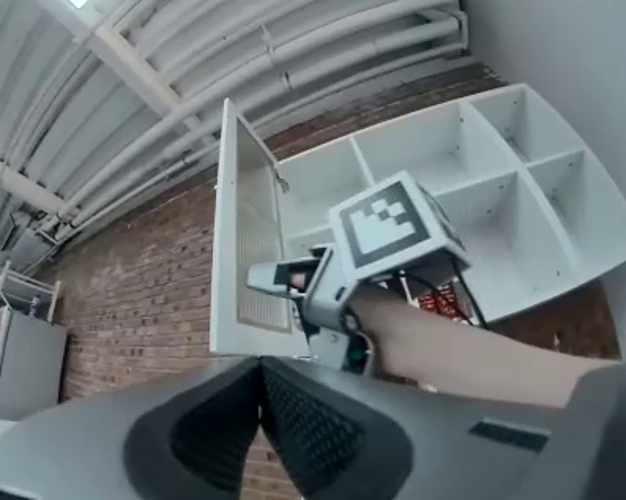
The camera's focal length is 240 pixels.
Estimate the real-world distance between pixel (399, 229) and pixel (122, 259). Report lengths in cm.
199.6 cm
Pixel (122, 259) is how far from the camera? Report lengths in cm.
145.7 cm
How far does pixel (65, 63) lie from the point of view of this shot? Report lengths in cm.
69.3 cm
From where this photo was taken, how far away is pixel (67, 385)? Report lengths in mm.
1121 mm
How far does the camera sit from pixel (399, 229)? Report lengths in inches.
6.0 in
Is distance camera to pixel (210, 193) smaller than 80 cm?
nope
